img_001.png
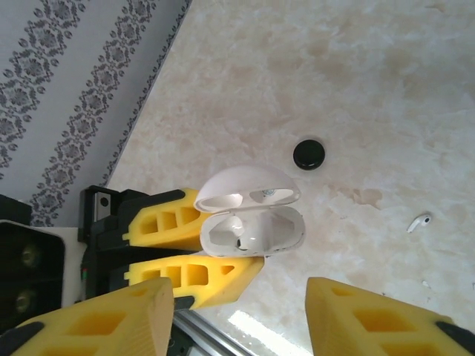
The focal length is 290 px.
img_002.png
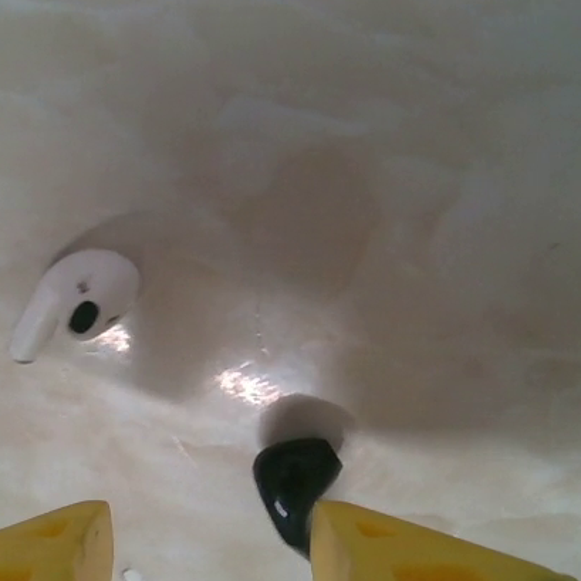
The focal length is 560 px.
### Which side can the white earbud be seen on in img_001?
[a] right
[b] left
a

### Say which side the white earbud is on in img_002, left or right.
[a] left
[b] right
a

